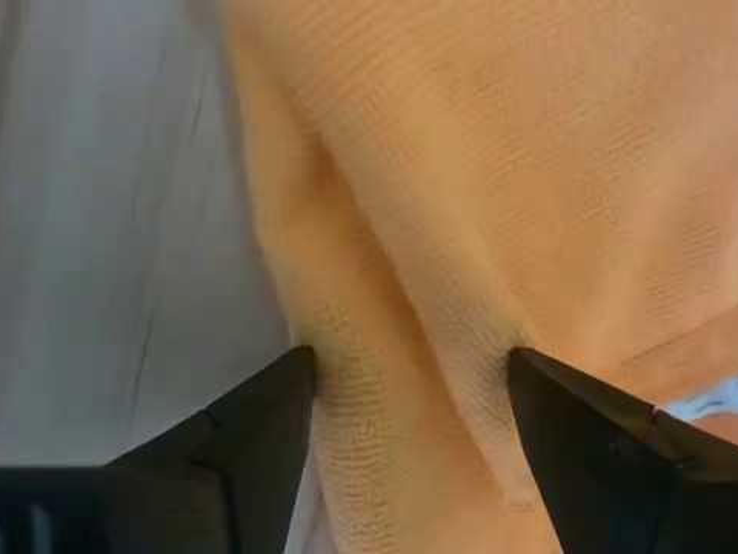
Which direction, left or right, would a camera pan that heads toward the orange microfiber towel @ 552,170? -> right
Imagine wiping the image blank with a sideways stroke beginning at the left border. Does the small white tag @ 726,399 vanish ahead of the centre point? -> no
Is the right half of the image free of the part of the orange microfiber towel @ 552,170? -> no
